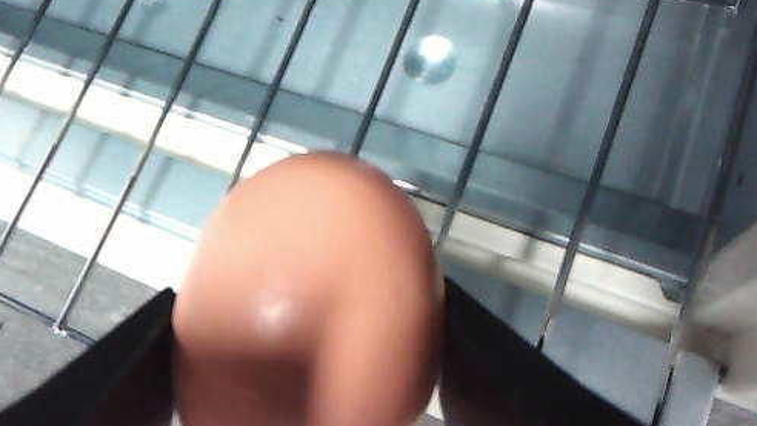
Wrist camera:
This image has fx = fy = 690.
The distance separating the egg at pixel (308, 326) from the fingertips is 1.3 inches.
